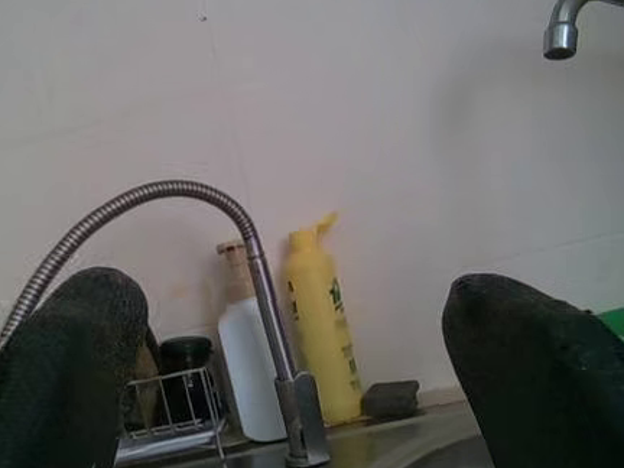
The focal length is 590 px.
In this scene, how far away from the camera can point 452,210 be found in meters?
0.578

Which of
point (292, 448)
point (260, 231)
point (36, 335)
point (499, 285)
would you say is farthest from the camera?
point (260, 231)

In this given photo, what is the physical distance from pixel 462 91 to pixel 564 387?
548mm

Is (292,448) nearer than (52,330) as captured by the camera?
No

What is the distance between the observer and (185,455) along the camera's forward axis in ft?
1.685

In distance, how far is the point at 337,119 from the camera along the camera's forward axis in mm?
579

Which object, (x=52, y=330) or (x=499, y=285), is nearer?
(x=52, y=330)

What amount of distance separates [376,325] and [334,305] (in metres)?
0.057

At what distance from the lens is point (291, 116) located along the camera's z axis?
579 millimetres

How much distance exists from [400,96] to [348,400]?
292mm

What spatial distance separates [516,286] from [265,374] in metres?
0.444

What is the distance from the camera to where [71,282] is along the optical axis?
86 mm

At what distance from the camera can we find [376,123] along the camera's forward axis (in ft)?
1.901

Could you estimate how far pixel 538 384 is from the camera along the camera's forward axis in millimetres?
76

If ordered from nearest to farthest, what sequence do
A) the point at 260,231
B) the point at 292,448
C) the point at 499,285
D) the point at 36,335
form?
the point at 36,335 → the point at 499,285 → the point at 292,448 → the point at 260,231

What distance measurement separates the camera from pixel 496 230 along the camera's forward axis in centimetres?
57.9

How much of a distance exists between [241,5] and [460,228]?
306 millimetres

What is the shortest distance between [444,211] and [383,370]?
163mm

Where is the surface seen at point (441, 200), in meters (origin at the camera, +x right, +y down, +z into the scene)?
(0.122, -0.032, 0.578)

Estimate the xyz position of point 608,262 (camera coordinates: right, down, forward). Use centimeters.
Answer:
(27.9, 2.7, 58.3)

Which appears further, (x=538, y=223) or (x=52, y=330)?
(x=538, y=223)

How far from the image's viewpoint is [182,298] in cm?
57.0

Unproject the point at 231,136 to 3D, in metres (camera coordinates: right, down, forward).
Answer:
(-0.080, -0.096, 0.577)
